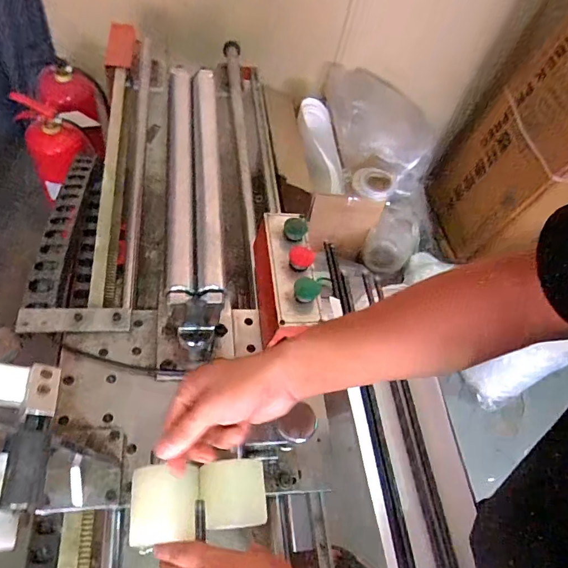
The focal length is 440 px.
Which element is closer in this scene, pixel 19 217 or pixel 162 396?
pixel 162 396

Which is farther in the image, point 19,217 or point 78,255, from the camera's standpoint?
point 19,217

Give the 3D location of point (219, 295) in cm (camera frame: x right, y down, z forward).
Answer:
(-8.6, 1.7, 58.3)

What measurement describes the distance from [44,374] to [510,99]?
1.711 meters

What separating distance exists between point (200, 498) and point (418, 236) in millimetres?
1605

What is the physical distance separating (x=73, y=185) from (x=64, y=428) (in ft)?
2.083

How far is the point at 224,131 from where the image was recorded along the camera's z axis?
114.1 cm

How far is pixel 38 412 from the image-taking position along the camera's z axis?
0.363 m

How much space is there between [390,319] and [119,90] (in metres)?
1.103

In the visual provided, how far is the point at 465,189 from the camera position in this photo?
75.29 inches

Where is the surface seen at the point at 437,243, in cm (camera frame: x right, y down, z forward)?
(65.0, -16.8, 192.0)

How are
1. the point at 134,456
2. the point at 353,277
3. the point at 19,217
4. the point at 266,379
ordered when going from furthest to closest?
the point at 19,217 → the point at 353,277 → the point at 134,456 → the point at 266,379

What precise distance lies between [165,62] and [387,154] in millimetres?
836

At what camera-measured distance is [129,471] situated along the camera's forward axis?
56.8cm

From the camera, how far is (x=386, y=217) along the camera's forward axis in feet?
5.689

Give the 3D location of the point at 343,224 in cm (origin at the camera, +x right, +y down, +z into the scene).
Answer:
(21.2, -21.1, 163.3)

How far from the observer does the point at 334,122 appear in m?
1.743

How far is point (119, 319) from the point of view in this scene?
0.695 m

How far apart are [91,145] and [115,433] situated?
109.8 cm

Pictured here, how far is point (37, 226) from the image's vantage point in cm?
192.5

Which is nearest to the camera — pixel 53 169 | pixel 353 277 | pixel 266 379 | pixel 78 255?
pixel 266 379

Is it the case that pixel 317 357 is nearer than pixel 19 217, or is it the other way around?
pixel 317 357

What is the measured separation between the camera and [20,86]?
1.629m
